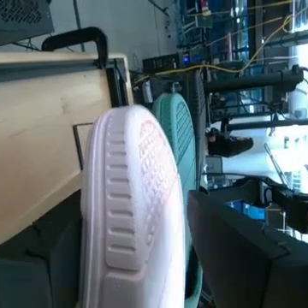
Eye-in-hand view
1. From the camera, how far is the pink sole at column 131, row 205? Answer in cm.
8.4 centimeters
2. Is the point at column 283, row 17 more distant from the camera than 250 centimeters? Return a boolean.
true
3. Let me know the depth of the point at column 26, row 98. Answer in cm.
33.7 centimeters
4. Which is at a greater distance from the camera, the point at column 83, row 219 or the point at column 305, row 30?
the point at column 305, row 30
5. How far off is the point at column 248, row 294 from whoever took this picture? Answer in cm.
7.1 centimeters
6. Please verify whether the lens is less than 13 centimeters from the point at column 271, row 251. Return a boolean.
true
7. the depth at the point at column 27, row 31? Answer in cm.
75.5 centimeters
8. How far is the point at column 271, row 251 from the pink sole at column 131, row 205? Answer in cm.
3.9 centimeters
